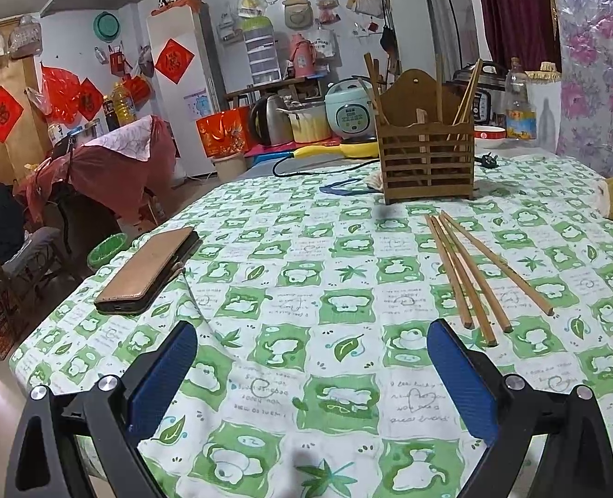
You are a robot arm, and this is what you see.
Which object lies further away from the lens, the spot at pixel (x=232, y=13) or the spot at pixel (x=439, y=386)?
spot at pixel (x=232, y=13)
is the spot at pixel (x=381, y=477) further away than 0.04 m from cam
Yes.
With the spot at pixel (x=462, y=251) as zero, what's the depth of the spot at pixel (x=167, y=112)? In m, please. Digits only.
2.013
